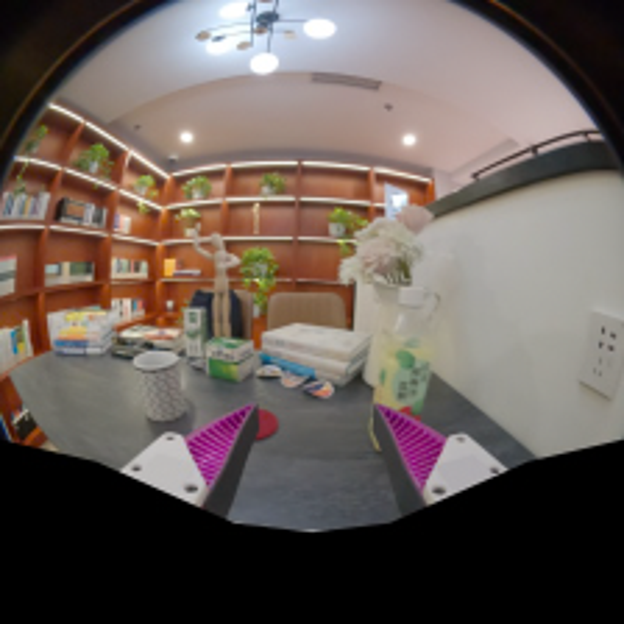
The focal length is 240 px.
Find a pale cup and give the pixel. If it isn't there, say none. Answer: x=160, y=385
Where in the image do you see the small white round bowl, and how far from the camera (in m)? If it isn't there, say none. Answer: none
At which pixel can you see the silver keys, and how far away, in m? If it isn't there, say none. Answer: none
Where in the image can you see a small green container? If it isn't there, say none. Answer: x=229, y=357
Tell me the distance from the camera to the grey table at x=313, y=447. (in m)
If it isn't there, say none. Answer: I'd say 0.29 m.
